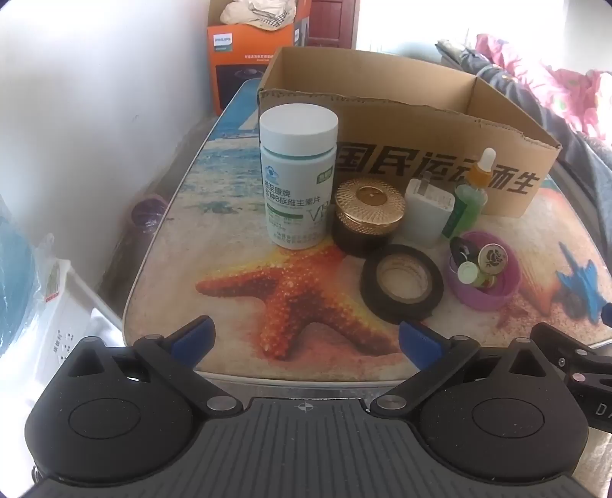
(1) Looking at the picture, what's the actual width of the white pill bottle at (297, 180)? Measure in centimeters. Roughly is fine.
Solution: The width of the white pill bottle at (297, 180) is 5cm.
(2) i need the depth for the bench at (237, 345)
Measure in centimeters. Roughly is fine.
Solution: The estimated depth of the bench at (237, 345) from the camera is 18cm.
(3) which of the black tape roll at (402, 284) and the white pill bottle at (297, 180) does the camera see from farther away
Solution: In terms of distance to the camera, between the black tape roll at (402, 284) and the white pill bottle at (297, 180) the larger belongs to the black tape roll.
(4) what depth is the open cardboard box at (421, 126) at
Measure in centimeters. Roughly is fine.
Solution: The z-distance from the camera to the open cardboard box at (421, 126) is 20cm.
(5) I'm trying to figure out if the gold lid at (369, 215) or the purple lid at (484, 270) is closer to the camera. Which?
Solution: Checking the gold lid at (369, 215) against the purple lid at (484, 270), the one with less depth is the purple lid.
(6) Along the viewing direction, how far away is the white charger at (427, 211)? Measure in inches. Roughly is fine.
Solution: The estimated depth of the white charger at (427, 211) from the camera is 8in.
